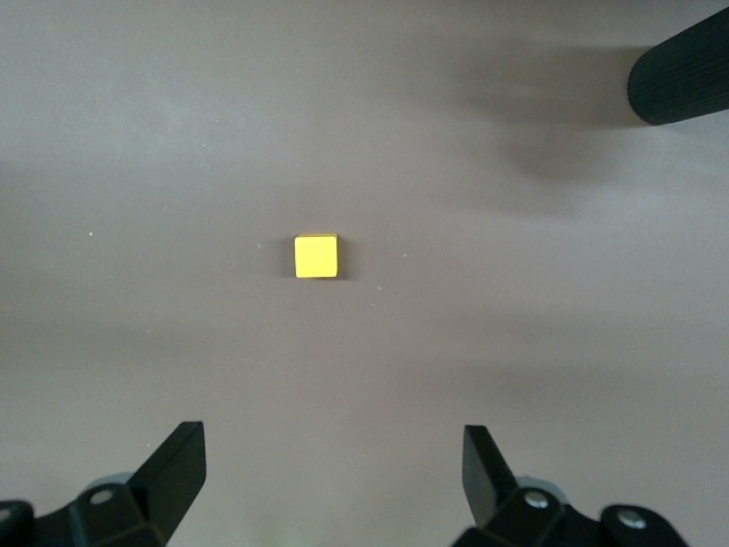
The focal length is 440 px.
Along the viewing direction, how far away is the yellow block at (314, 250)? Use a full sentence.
The camera sees the yellow block at (314, 250) at a depth of 53.4cm.

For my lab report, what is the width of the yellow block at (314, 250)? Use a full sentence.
A gripper closing on the yellow block at (314, 250) needs an opening of about 5.0cm.

